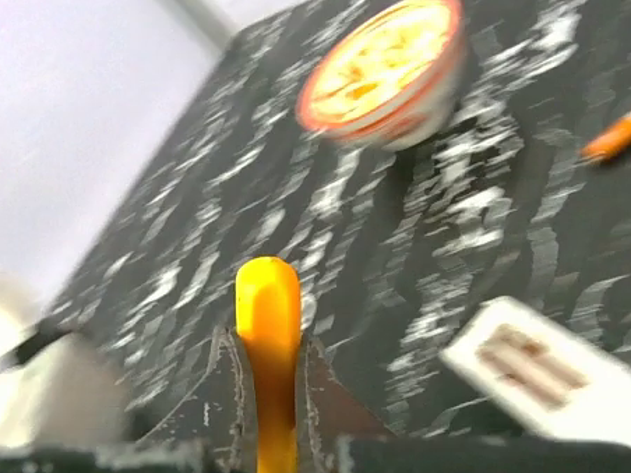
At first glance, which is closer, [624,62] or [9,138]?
[624,62]

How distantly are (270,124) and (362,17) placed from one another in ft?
0.475

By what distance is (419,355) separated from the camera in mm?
279

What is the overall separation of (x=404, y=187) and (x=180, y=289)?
220 mm

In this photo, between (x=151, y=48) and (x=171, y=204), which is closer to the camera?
(x=171, y=204)

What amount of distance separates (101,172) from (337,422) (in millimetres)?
718

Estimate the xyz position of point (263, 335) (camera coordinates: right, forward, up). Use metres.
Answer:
(-0.012, 0.125, -0.023)

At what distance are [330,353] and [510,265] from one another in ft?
0.366

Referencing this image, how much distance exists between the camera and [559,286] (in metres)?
0.255

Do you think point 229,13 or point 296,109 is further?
point 229,13

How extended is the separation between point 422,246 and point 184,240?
276mm

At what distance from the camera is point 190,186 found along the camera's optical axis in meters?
0.597

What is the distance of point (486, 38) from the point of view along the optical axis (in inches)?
16.24

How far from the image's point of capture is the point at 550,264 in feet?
0.871

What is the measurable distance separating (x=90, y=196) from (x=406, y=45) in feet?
1.603

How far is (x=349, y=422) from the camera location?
0.084 meters

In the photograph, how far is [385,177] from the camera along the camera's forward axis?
0.388m

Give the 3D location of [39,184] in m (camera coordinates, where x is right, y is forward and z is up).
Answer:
(-0.348, 0.679, 0.065)

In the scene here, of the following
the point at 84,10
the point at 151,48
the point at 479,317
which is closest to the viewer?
the point at 479,317

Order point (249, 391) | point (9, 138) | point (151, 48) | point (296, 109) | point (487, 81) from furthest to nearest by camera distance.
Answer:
point (151, 48) > point (9, 138) > point (296, 109) > point (487, 81) > point (249, 391)

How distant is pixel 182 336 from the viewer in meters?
0.427

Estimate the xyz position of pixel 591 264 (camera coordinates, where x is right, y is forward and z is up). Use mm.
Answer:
(125, 253, -13)

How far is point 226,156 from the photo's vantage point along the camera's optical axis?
58.0 centimetres
